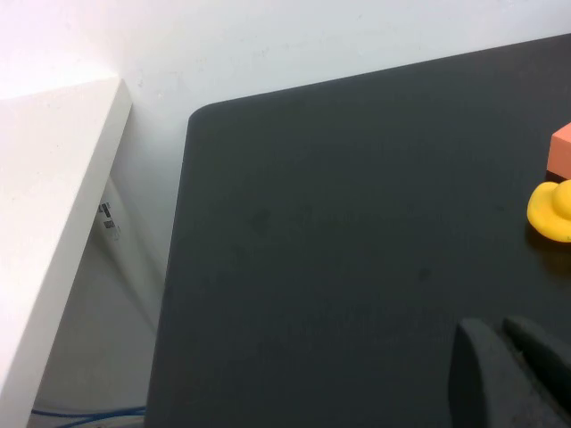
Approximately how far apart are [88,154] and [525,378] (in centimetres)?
53.4

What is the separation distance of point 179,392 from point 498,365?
31.4cm

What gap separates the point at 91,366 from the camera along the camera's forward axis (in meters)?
1.032

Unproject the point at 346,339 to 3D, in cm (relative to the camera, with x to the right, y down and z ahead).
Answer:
(4.2, 8.5, 38.3)

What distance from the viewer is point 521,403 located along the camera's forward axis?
8.1 cm

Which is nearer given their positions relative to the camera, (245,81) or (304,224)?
(304,224)

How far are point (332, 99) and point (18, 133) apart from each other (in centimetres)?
36.2

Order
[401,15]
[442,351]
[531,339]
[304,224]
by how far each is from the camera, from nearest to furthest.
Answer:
[531,339]
[442,351]
[304,224]
[401,15]

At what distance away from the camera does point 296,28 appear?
0.650 metres

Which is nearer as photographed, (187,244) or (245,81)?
(187,244)

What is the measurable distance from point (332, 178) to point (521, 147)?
18.1cm

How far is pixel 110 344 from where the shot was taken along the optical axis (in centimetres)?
99.3

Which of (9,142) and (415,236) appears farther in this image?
(9,142)

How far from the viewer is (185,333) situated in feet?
1.347

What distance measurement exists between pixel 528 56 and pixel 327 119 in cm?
25.7

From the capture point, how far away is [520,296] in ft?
1.273

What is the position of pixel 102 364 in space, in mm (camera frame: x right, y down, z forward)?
(-349, 273, 1030)

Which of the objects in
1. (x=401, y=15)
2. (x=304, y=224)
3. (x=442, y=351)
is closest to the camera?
(x=442, y=351)

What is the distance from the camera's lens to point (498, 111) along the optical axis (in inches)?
22.54

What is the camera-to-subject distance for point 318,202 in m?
0.505

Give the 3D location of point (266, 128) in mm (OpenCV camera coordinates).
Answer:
(-25, -104, 625)

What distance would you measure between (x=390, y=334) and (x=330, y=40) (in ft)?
1.347

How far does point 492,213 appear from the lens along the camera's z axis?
45.6 centimetres
